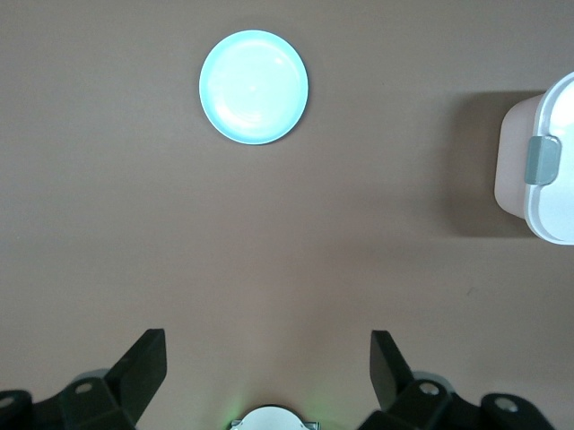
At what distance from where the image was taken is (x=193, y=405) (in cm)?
73.2

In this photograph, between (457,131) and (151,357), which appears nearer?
(151,357)

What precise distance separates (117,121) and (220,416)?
0.628 meters

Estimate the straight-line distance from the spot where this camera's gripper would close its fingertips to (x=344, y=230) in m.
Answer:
0.498

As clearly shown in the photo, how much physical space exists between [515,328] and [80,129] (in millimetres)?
907

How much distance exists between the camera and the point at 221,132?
1.980 ft

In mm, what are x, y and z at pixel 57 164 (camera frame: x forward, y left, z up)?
(639, 430, 101)

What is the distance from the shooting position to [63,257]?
675 millimetres

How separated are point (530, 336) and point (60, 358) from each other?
95.6 cm

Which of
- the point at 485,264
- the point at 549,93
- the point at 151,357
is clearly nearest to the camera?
the point at 151,357

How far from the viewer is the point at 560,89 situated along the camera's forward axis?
0.449 meters

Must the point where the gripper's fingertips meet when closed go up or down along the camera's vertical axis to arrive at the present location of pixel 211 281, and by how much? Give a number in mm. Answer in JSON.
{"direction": "down", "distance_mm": 60}

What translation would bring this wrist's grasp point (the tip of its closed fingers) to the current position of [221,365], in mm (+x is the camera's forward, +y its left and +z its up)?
(546, 129, -238)

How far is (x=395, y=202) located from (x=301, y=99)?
0.818 ft

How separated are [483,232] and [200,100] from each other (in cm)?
56.8

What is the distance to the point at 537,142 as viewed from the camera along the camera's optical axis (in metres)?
0.463

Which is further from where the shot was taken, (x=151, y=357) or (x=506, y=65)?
(x=506, y=65)

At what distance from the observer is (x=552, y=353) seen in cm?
68.4

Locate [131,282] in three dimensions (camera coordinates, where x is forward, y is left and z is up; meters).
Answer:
(0.681, 0.312, -0.126)

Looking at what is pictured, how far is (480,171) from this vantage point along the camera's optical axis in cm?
61.9

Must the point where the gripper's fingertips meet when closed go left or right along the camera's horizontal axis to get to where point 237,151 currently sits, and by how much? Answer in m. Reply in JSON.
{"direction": "left", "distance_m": 0.084}

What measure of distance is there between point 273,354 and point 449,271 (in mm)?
383

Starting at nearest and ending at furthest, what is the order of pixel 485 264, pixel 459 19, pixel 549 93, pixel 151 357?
1. pixel 151 357
2. pixel 549 93
3. pixel 459 19
4. pixel 485 264

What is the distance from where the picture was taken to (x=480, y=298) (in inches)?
26.23

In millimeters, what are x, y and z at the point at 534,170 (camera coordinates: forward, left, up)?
(466, -332, 65)

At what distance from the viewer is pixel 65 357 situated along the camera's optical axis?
719mm
